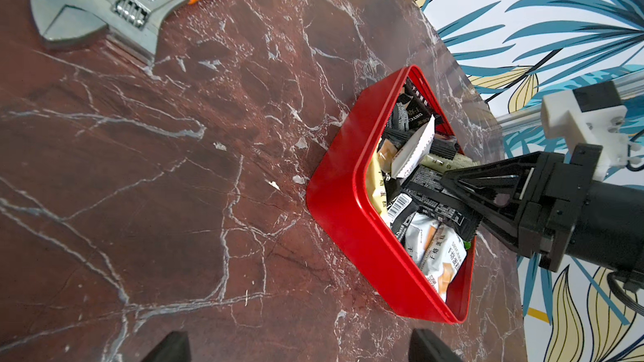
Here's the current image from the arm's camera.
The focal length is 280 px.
The distance between the camera and the wrench at <105, 10> comes out to 14.9 centimetres.
Measured sideways from the fingers, the position of the wrench at <105, 10> is 10.4 centimetres left.
